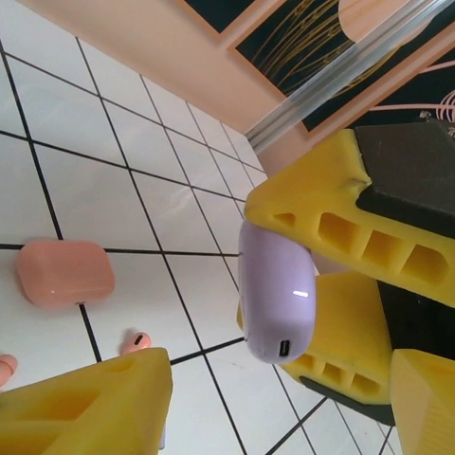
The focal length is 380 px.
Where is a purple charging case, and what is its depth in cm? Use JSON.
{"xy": [275, 264], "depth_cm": 10.3}
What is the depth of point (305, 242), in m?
0.104
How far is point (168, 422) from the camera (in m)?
0.258
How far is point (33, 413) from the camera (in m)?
0.067
